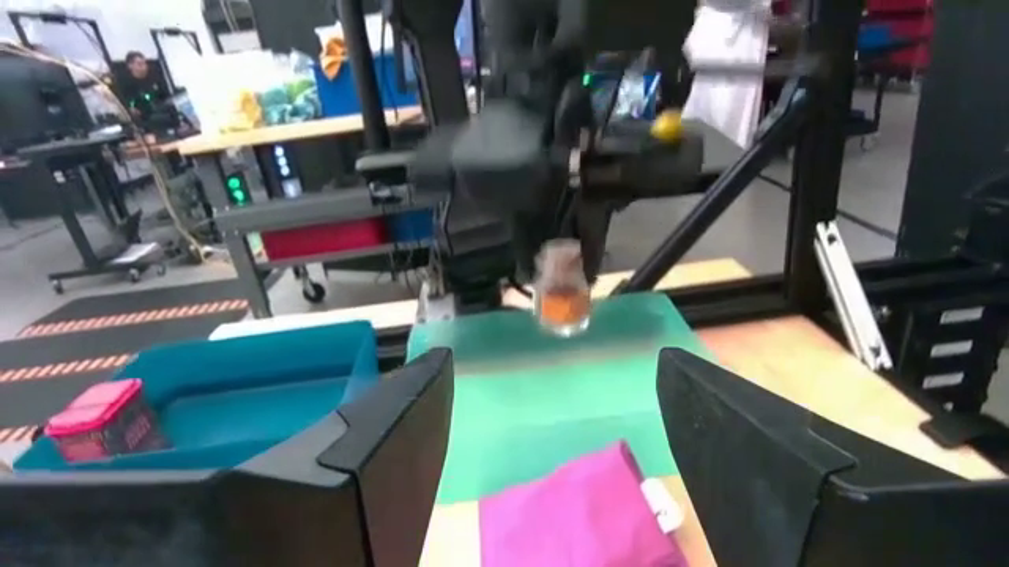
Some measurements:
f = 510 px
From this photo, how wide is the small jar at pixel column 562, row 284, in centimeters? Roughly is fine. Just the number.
4
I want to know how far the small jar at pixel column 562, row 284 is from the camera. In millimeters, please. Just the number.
342
